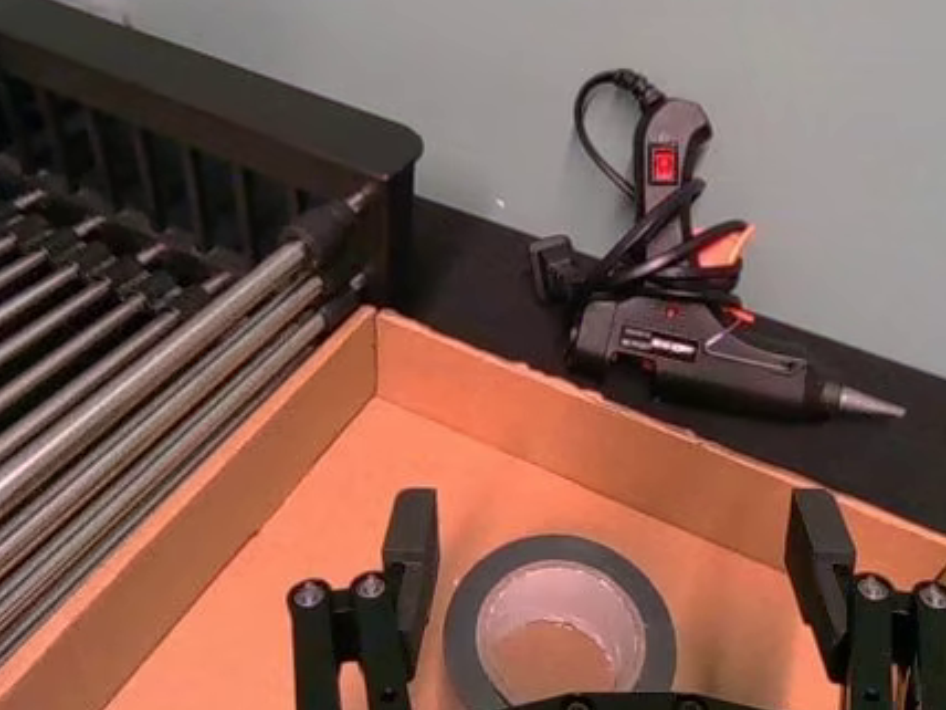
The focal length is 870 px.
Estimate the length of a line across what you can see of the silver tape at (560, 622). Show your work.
Physical size ≈ 5.6 cm
Opposite edges: (446, 632), (663, 603)
Apparent size = √((663 − 446)² + (632 − 603)²) = 219 px
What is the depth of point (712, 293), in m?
0.311
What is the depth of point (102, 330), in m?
0.299
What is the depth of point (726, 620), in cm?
25.7
